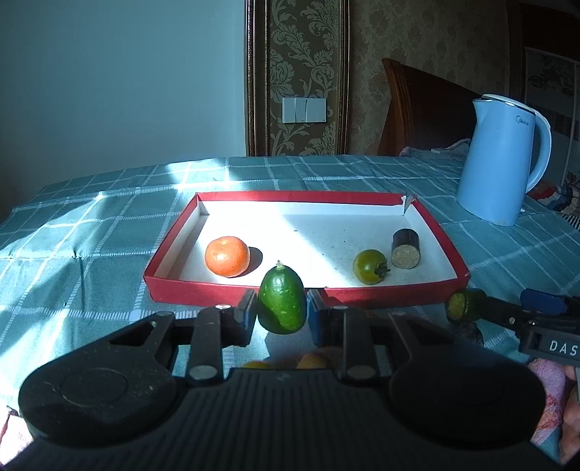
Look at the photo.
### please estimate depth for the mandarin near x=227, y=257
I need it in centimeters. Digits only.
24.7

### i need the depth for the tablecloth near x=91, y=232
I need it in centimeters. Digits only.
33.7

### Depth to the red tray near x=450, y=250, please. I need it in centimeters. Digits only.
26.3

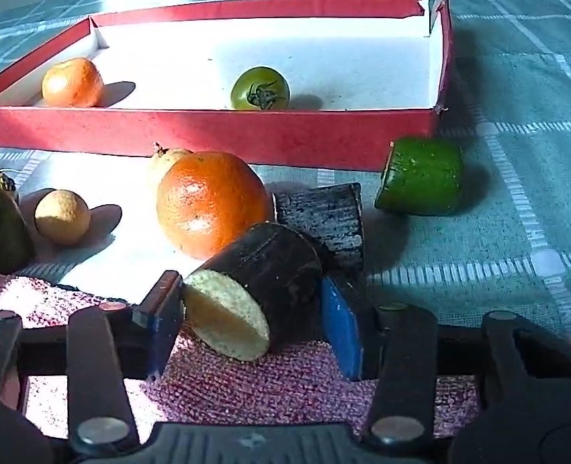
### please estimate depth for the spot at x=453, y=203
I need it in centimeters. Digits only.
20.0

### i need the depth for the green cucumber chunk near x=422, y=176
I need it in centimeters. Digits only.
19.8

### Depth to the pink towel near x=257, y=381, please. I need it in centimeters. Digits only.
14.8

